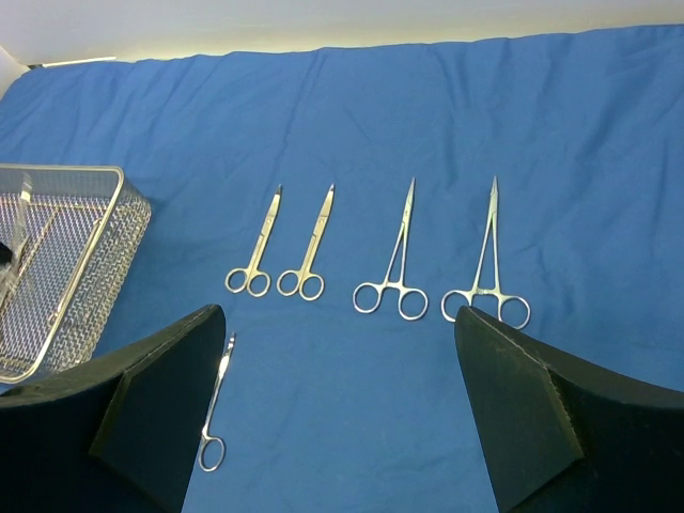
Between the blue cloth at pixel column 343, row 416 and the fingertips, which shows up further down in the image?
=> the blue cloth at pixel column 343, row 416
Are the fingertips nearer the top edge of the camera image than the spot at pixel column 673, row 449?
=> yes
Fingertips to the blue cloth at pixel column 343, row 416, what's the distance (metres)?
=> 0.250
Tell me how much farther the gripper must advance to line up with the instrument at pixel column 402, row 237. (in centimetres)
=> 20.8
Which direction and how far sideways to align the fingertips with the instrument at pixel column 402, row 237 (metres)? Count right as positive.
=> 0.066
